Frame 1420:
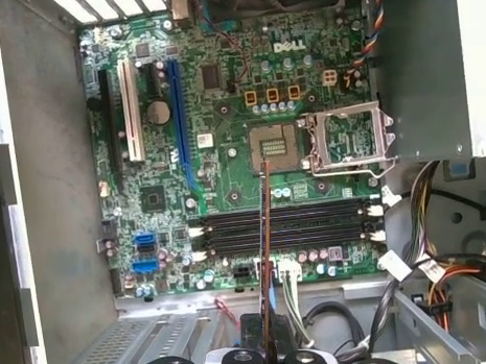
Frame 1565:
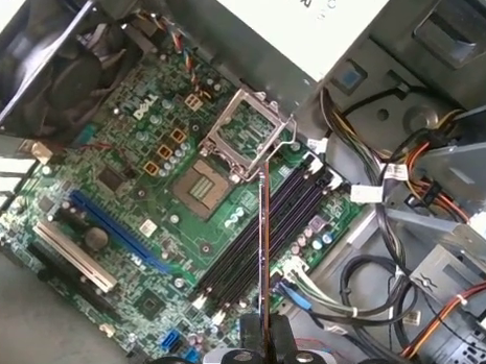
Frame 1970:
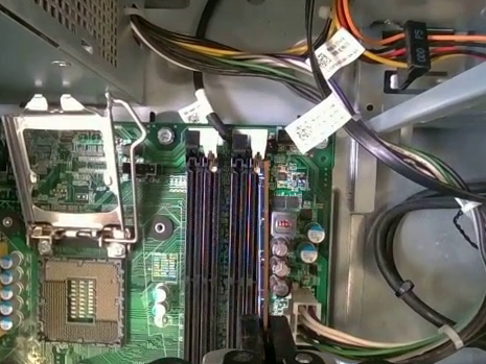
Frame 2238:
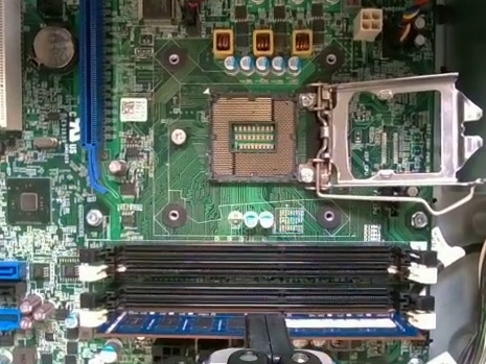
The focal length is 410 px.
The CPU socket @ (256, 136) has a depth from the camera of 200 millimetres.
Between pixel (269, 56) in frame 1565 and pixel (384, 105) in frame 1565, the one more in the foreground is pixel (269, 56) in frame 1565.
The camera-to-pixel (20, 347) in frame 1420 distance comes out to 213 millimetres.
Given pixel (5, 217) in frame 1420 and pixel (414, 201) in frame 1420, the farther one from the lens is pixel (414, 201) in frame 1420.
